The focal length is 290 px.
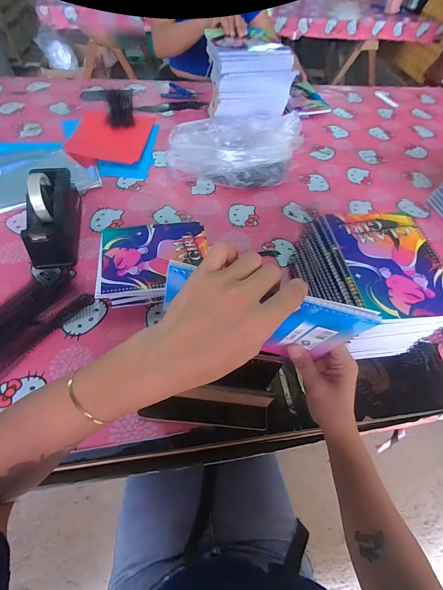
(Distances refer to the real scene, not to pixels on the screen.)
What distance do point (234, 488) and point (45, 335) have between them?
0.446 meters

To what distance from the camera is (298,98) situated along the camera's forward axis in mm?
1054

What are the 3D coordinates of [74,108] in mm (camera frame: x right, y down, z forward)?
(-480, -607, 938)

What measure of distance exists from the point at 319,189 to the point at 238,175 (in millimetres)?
231

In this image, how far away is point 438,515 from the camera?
1.165 meters

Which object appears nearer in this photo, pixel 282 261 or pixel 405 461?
pixel 282 261

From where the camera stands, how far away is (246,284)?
0.214 metres

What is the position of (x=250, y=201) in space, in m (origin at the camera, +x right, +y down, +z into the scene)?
(0.075, -0.245, 0.750)

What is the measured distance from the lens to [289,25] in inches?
80.21

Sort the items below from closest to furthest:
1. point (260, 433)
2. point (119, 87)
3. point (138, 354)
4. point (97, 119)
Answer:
point (138, 354), point (260, 433), point (97, 119), point (119, 87)

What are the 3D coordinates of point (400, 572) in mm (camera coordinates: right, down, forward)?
(202, 315, 326)

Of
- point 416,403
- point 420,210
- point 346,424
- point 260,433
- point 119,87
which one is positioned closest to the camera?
point 346,424

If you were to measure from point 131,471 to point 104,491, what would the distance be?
900 millimetres

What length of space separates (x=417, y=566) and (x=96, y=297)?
553mm

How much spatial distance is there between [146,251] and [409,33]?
8.731 feet

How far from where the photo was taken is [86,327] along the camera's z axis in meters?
0.512

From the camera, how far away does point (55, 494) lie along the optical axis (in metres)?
1.105

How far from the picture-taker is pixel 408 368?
0.515 metres

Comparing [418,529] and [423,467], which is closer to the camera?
[418,529]

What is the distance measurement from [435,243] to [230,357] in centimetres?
73.3

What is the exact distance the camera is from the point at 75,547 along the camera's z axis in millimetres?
1033

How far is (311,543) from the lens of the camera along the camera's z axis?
1078 mm

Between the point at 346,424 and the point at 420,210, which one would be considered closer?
the point at 346,424
